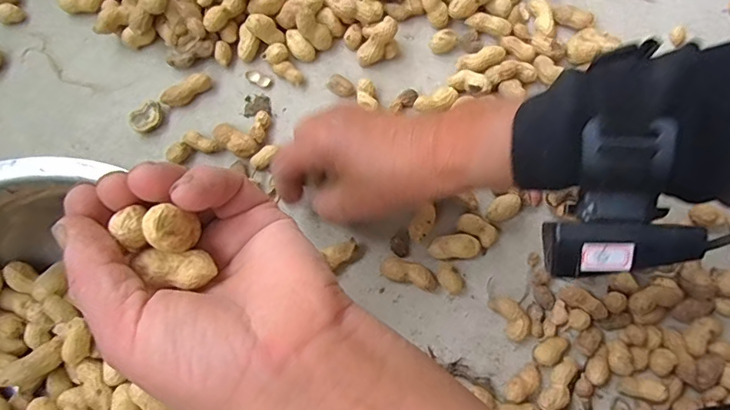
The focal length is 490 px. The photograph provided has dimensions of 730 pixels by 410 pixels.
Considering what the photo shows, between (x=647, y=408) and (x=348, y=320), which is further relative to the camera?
(x=647, y=408)

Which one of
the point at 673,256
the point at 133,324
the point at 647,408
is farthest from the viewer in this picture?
the point at 647,408

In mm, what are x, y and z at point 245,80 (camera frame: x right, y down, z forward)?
(-92, -96, 380)

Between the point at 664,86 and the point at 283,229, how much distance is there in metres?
0.167

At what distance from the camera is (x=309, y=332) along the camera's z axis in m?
0.156

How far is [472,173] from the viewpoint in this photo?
0.803ft

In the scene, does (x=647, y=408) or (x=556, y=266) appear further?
(x=647, y=408)

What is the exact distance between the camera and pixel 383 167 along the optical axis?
10.30 inches

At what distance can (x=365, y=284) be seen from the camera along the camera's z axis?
0.340 meters

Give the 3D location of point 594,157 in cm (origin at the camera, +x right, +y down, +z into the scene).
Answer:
(10.1, -2.1, 21.8)

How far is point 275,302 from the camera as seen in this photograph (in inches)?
6.29

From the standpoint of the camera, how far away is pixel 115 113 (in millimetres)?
376

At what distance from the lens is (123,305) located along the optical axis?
161 mm

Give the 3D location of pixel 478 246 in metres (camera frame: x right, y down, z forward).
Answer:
(0.076, 0.028, 0.334)

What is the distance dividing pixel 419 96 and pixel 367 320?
0.230 m

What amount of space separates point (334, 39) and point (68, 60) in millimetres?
208

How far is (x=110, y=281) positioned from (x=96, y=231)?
0.075 feet

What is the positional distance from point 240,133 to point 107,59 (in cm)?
12.9

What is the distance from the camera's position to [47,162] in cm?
27.1

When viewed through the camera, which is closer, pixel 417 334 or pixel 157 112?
pixel 417 334

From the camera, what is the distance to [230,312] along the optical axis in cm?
16.1

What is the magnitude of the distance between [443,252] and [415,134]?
10.5 centimetres

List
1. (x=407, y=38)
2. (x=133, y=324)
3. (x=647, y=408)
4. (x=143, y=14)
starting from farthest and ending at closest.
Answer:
1. (x=407, y=38)
2. (x=143, y=14)
3. (x=647, y=408)
4. (x=133, y=324)
